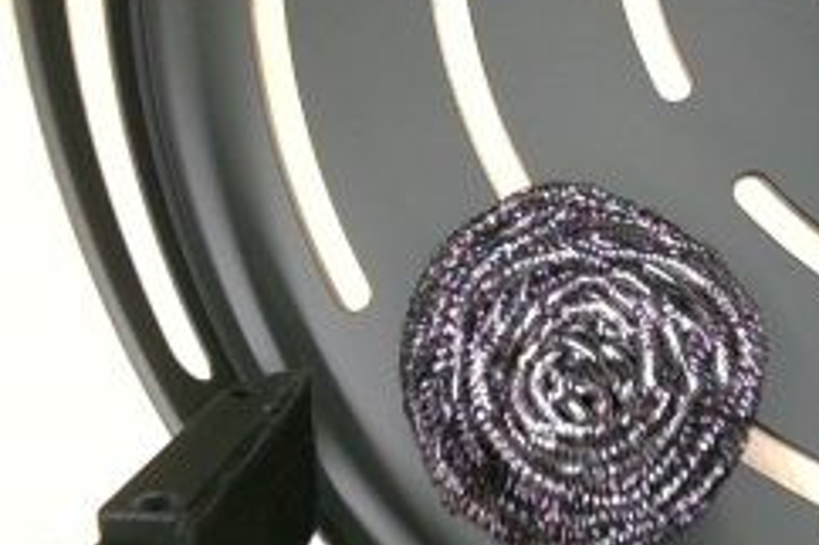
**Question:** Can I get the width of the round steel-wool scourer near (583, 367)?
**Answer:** around 5.8 cm

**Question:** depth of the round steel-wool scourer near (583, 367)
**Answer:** around 11.1 cm

